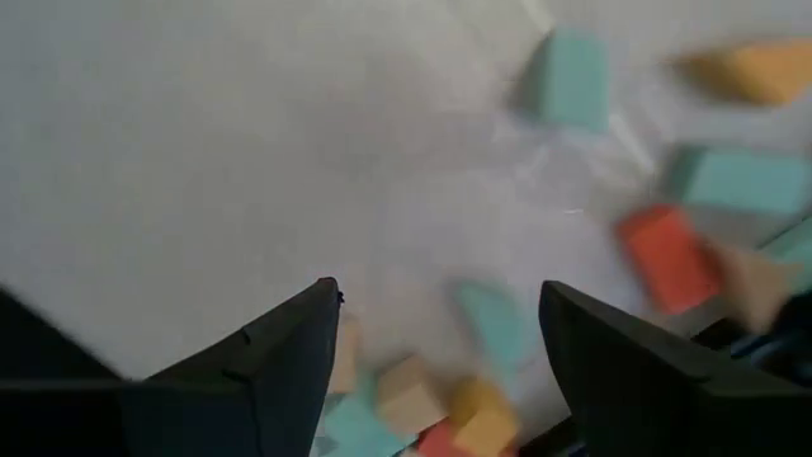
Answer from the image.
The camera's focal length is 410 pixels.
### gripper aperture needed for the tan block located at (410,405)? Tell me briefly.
3.7 cm or so.

